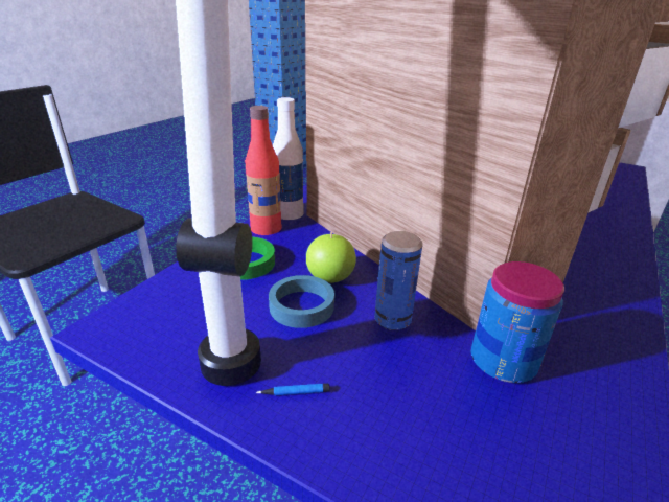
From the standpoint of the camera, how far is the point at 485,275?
58.0 centimetres

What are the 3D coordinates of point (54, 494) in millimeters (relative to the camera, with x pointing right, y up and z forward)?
(-737, -640, 1165)

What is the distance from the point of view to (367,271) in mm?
746

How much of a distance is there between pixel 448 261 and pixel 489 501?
30.6cm

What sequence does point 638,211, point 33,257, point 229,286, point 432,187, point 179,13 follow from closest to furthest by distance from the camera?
point 179,13 → point 229,286 → point 432,187 → point 638,211 → point 33,257

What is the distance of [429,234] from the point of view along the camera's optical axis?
64.4 cm

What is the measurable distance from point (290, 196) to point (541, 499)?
0.639 meters

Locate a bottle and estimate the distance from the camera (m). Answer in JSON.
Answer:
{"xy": [289, 161], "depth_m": 0.839}

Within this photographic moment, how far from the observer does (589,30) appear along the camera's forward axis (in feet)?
1.429

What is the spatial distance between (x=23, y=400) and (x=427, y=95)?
1.560 meters

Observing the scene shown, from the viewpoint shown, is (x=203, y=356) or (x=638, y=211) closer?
(x=203, y=356)

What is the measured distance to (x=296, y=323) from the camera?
61.5 centimetres

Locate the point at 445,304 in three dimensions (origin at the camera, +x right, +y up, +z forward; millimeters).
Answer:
(166, -80, 658)

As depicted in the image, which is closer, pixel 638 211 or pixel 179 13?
pixel 179 13

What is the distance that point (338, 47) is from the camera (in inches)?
27.13

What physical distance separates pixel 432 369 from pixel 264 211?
1.397 ft

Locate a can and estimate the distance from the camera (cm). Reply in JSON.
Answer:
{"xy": [397, 279], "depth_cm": 57.1}

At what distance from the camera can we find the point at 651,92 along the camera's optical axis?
1.997 ft

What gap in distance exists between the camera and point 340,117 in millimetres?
736
